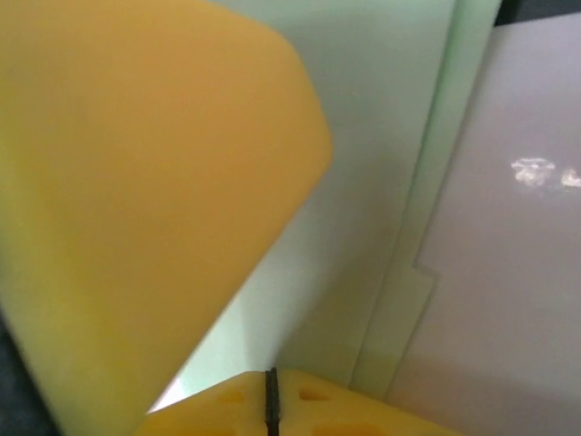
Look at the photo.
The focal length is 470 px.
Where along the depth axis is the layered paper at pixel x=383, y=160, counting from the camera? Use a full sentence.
From the viewpoint of this photo, the layered paper at pixel x=383, y=160 is 7.4 centimetres away.

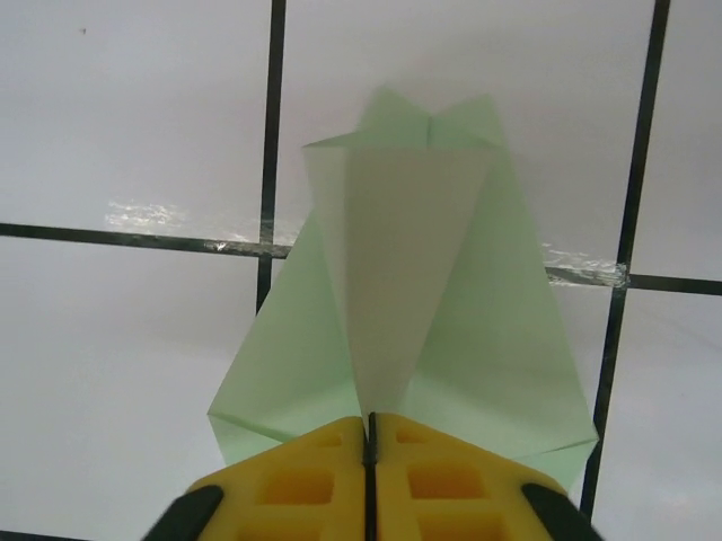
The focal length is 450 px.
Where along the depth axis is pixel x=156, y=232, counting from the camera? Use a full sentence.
From the viewpoint of this photo, pixel x=156, y=232 is 13.0 centimetres away.

